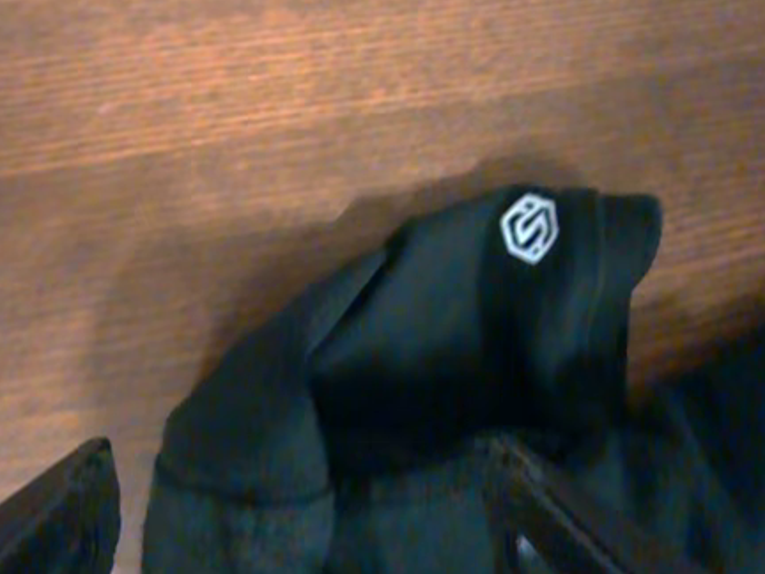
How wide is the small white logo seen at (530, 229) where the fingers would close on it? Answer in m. 0.018m
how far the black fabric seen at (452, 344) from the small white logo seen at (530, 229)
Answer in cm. 4.0cm
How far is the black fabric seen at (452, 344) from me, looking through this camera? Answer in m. 0.168m
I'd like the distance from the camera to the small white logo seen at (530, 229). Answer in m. 0.162m
